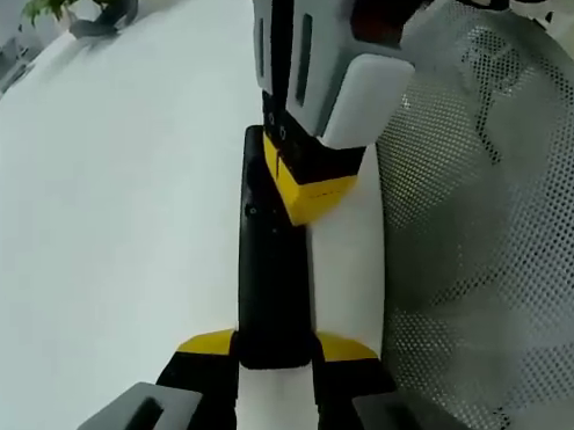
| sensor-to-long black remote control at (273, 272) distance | 13.5 cm. |
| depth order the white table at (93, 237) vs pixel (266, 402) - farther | The white table at (93, 237). |
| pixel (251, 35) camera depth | 24.8 cm. |
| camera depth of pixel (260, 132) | 16.9 cm. |
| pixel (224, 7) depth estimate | 30.3 cm. |
